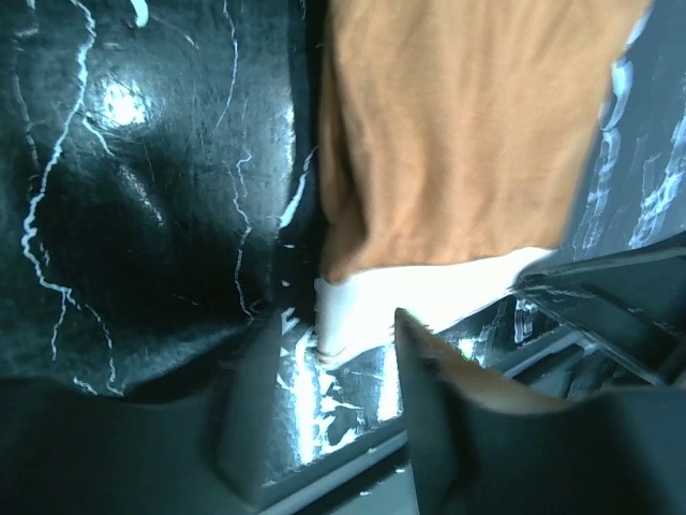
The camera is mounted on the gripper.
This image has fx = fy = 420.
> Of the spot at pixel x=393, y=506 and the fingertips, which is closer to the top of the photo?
The fingertips are nearer the top of the photo than the spot at pixel x=393, y=506.
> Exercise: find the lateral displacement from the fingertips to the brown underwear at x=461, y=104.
Around 4.5cm to the right.
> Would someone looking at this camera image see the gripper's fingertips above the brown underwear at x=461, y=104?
No.
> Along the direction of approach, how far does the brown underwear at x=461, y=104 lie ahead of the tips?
6.4cm forward.
